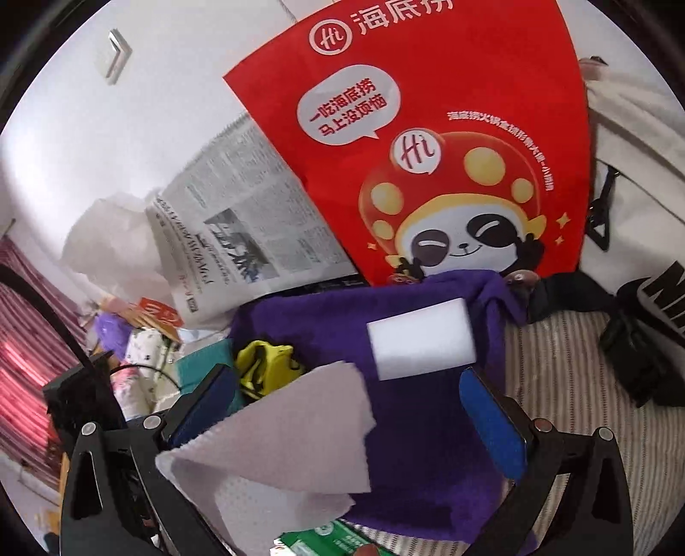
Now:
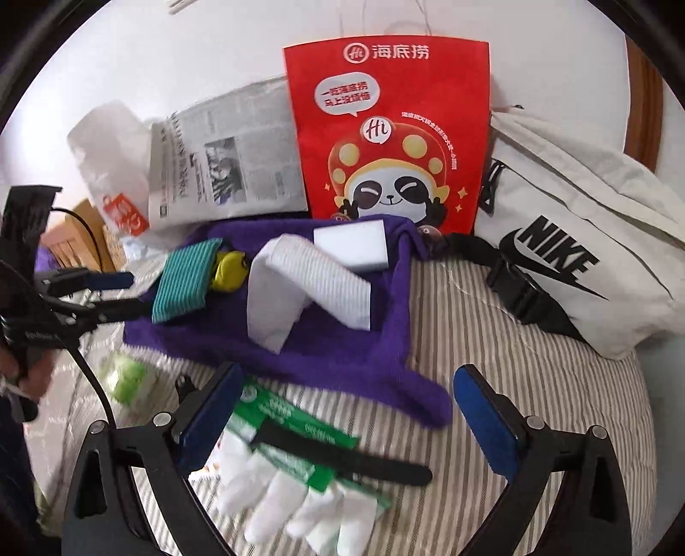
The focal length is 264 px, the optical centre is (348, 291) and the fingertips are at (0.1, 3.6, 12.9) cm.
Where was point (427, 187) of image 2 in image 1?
[514, 224]
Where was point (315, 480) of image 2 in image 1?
out of view
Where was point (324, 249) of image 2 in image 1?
[385, 350]
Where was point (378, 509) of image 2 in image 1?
out of view
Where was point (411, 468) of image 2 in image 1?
out of view
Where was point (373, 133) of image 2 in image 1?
[413, 159]
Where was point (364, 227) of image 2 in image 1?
[435, 312]
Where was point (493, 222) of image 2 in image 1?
[609, 260]
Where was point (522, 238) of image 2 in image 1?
[648, 290]
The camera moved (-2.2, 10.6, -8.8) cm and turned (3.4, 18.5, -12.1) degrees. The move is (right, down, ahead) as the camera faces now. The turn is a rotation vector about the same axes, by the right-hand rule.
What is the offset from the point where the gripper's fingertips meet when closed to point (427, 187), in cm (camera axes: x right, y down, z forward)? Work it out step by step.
Same point in image 1: (514, 224)
Lens distortion: too large to triangulate
Depth ≈ 29.2 cm
Right of the camera ≈ 9.6 cm
Down from the camera ≈ -12.5 cm
Offset = (right, down, depth) - fingertips = (9.6, -12.5, 29.2) - (0.1, 3.6, 12.9) = (9.5, -16.1, 16.3) cm
Would closing now pinch that exact spot? no
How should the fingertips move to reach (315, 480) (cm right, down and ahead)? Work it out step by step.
Same point in image 1: out of view, so can't triangulate
Depth ≈ 14.7 cm
Right of the camera ≈ -2.3 cm
Down from the camera ≈ 13.1 cm
Offset = (right, down, depth) - fingertips = (-2.3, 13.1, 14.7) - (0.1, 3.6, 12.9) = (-2.4, 9.5, 1.8) cm
Would closing now pinch that exact spot? no
